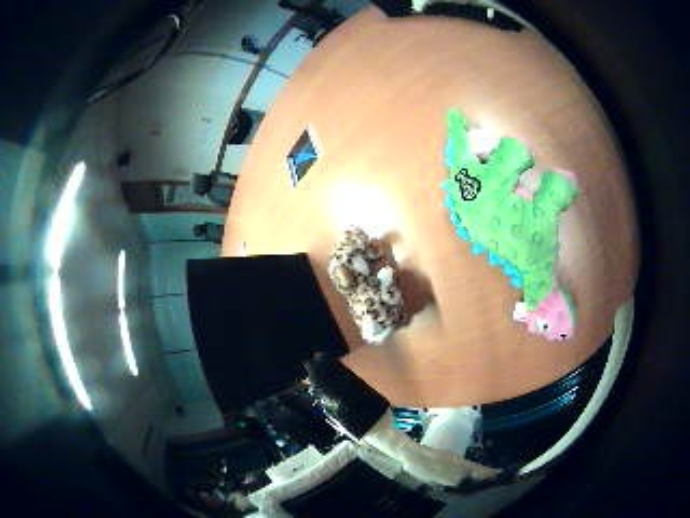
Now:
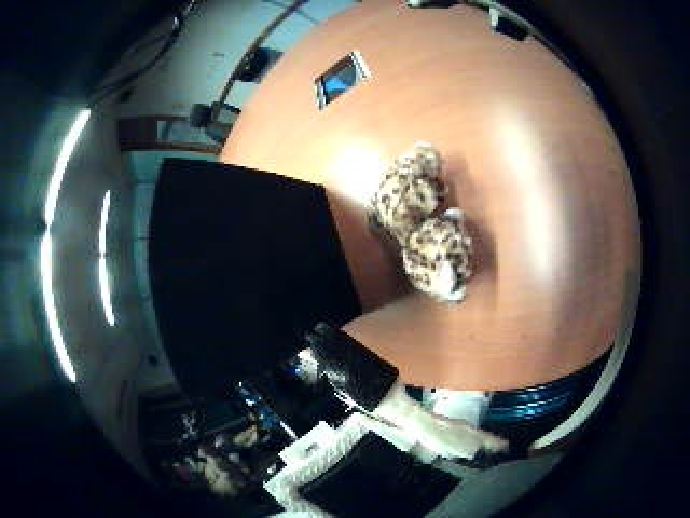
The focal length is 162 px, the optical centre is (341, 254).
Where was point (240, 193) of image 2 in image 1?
[242, 277]
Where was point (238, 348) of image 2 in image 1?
[251, 380]
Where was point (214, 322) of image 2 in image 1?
[235, 365]
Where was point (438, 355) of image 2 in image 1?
[412, 379]
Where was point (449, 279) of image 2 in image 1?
[371, 328]
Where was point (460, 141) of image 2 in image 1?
[390, 202]
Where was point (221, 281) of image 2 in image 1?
[237, 339]
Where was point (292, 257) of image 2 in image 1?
[284, 317]
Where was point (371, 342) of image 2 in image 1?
[361, 373]
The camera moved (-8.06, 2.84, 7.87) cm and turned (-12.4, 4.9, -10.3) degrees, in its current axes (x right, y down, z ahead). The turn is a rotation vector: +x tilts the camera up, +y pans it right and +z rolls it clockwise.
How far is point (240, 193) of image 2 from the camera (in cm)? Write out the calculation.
In image 1: (242, 277)
Lens distortion: too large to triangulate
Depth ≈ 18.0 cm
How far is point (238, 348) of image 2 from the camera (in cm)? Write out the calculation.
In image 1: (251, 380)
Lens distortion: too large to triangulate
Depth ≈ 12.8 cm
